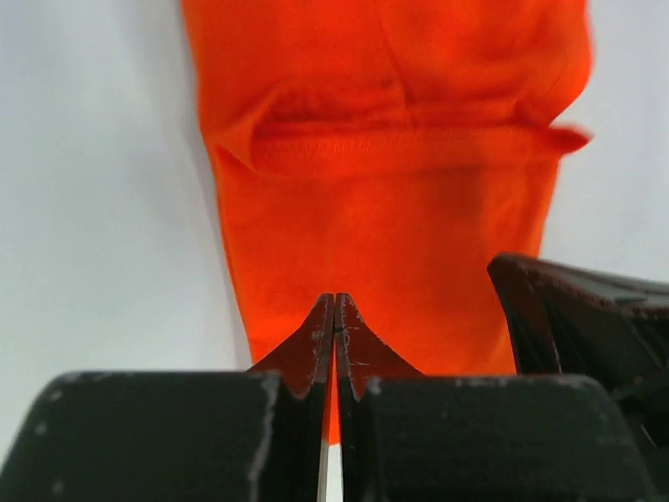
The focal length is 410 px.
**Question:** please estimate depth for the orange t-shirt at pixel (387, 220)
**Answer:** 22.8 cm

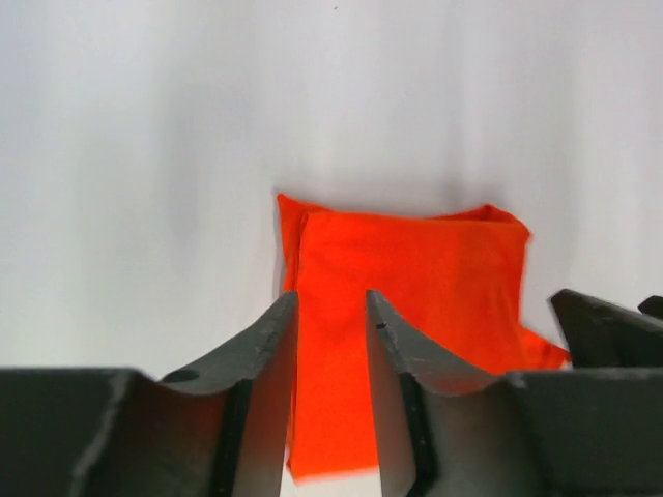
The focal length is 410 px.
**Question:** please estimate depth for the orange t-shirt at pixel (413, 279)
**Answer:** 29.1 cm

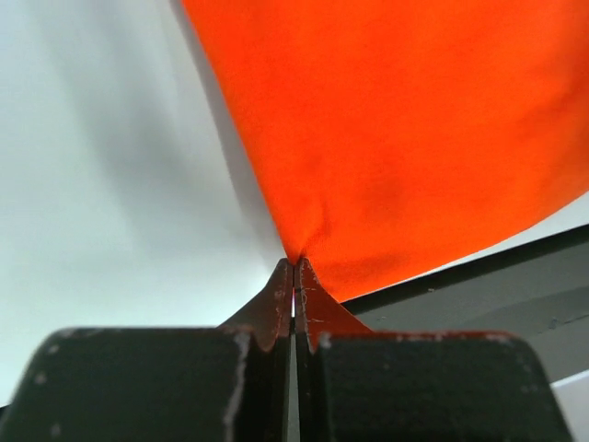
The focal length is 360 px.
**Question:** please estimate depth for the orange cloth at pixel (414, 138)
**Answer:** 15.1 cm

